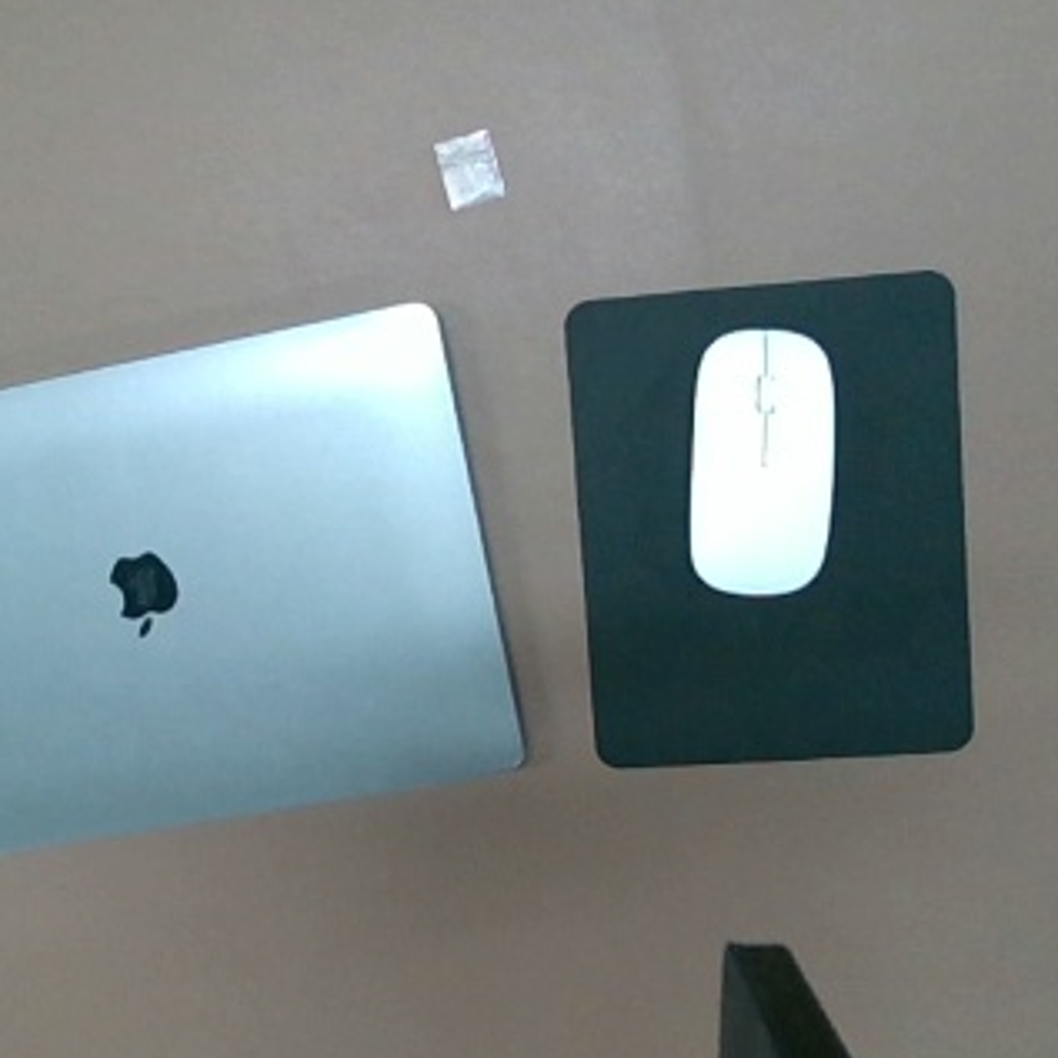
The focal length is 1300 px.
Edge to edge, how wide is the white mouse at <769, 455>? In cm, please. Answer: I'd put it at 5.9 cm.
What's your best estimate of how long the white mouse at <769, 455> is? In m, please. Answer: around 0.114 m
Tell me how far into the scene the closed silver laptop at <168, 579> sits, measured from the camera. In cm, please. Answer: The camera is 57.8 cm from the closed silver laptop at <168, 579>.
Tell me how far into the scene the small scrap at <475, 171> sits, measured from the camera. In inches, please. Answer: Its depth is about 22.0 in.
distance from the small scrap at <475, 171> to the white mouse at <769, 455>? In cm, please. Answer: Estimated: 17.5 cm.
